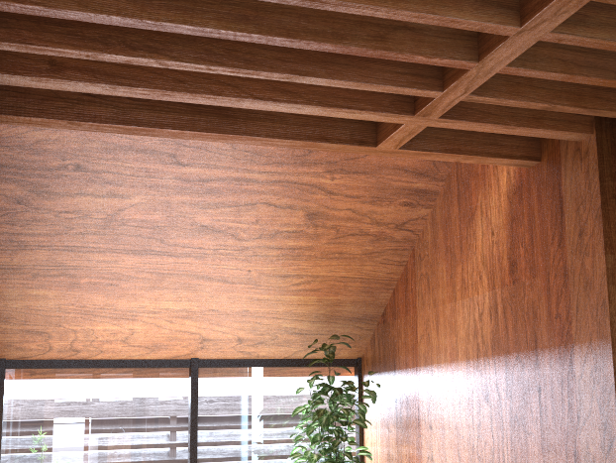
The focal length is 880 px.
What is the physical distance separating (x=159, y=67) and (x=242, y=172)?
5.30 feet

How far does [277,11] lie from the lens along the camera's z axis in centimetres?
271

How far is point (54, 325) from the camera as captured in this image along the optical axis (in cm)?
545

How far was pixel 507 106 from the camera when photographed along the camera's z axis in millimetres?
3525

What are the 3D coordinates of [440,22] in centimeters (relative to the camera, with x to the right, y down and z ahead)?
(39, -62, 258)

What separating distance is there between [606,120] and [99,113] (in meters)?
2.07

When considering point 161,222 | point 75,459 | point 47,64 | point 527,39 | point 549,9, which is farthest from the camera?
point 75,459

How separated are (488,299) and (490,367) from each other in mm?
342

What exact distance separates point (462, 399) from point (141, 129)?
89.6 inches

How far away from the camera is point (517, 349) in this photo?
4.14 m

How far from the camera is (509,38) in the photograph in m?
2.69

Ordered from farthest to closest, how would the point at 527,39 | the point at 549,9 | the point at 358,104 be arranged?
the point at 358,104 > the point at 527,39 > the point at 549,9

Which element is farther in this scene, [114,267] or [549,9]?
[114,267]

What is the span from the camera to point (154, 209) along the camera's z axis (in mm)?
4847

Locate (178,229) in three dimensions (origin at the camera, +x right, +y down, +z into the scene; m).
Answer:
(-0.72, -0.01, 4.99)

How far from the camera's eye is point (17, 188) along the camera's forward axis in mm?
4590

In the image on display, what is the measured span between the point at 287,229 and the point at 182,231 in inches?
23.5

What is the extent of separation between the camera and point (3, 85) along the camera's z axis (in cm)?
341

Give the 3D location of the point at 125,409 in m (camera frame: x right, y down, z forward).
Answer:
(-1.18, 1.15, 5.78)

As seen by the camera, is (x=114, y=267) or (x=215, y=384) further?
(x=215, y=384)

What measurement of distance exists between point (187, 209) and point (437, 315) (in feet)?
5.05

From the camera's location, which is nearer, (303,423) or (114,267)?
(114,267)

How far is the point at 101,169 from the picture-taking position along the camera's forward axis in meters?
4.57
